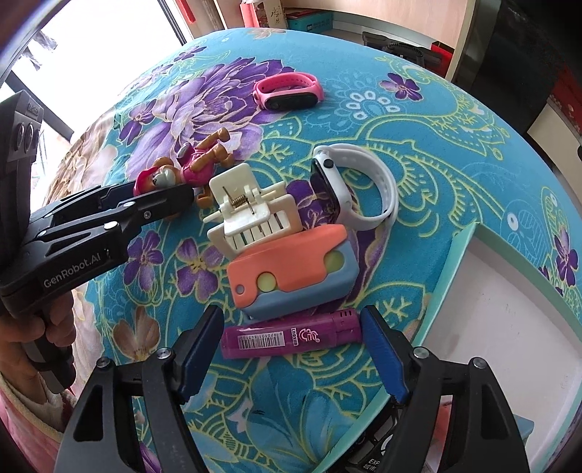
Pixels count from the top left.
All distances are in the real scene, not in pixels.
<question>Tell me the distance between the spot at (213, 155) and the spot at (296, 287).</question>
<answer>Best guess: 10.2 cm.</answer>
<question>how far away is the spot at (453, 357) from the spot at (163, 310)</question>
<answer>Close to 19.4 cm.</answer>
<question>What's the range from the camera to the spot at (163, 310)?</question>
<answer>The spot at (163, 310) sits about 13.4 cm away.</answer>
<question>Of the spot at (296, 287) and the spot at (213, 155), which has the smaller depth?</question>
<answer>The spot at (296, 287) is in front.</answer>
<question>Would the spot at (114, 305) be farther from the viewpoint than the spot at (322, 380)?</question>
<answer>yes</answer>
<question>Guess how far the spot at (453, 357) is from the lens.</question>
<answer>Looks like 9.8 cm.</answer>
